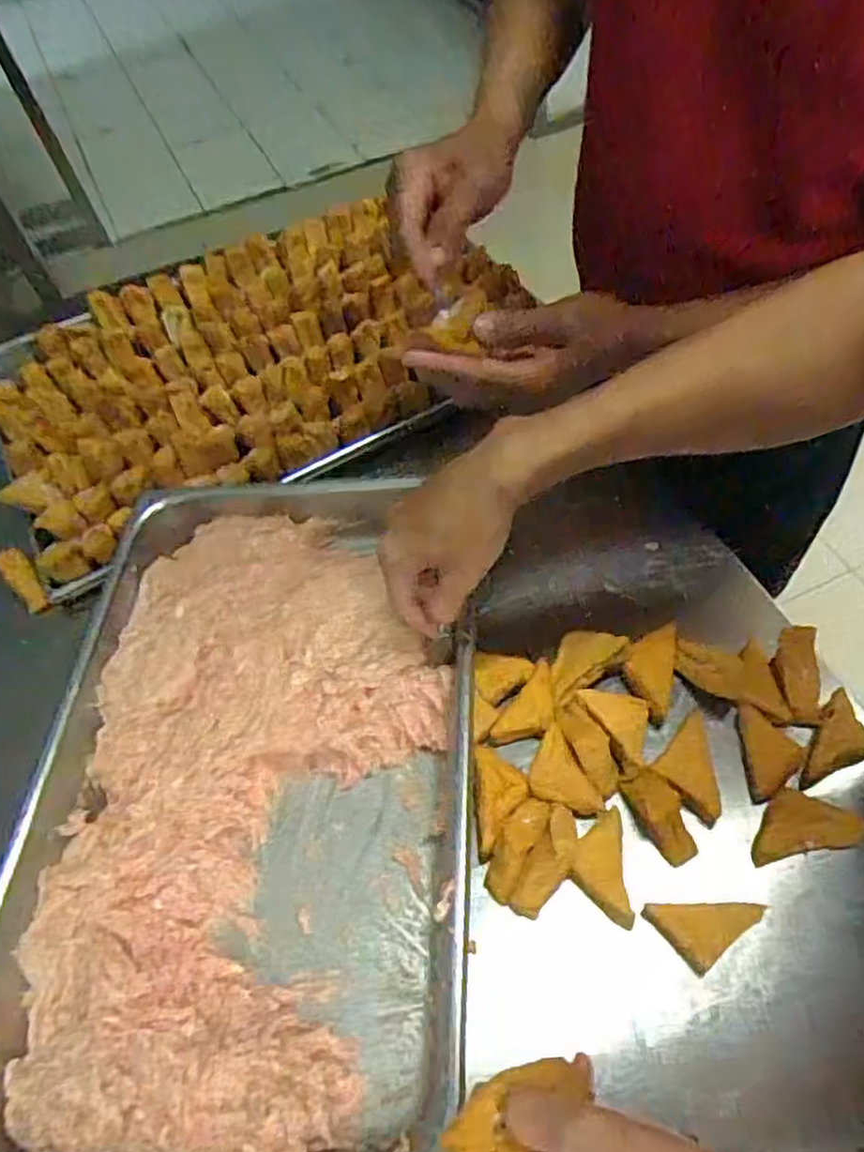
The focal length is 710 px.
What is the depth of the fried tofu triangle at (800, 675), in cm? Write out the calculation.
Endpoints: (791, 626), (803, 725)
Real span ≈ 7.9 cm
Apparent span = √((803 − 791)² + (725 − 626)²) = 100 px
Depth = focal length × real span / apparent span = 710 × 7.9 / 100 = 56.1 cm
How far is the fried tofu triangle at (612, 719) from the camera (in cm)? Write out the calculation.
Endpoints: (589, 688), (640, 765)
Real span ≈ 7.3 cm
Apparent span = √((640 − 589)² + (765 − 688)²) = 92 px
Depth = focal length × real span / apparent span = 710 × 7.3 / 92 = 56.3 cm
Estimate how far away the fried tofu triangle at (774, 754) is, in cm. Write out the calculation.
Endpoints: (744, 704), (766, 803)
Real span ≈ 7.9 cm
Apparent span = √((766 − 744)² + (803 − 704)²) = 101 px
Depth = focal length × real span / apparent span = 710 × 7.9 / 101 = 55.5 cm
